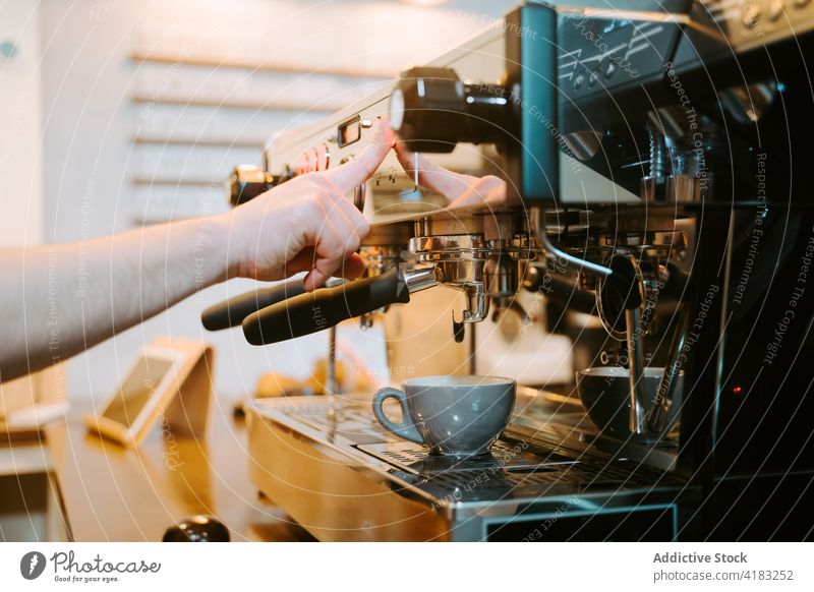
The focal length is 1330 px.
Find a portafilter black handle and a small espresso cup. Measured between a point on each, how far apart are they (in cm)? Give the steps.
Portafilter black handle: at (329, 306), depth ≈ 93.8 cm
Small espresso cup: at (451, 412), depth ≈ 94.2 cm
Difference across the image ≈ 11.4 cm
Depth difference = 94.2 - 93.8 = 0.4 cm
Total distance = sqrt(difference across the image^2 + depth difference^2) = sqrt(11.4^2 + 0.4^2) = 11.4 cm
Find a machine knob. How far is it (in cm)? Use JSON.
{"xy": [446, 110], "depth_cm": 89.3}
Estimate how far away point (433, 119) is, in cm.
89.7
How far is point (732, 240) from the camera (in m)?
0.886
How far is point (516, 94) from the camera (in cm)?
85.3
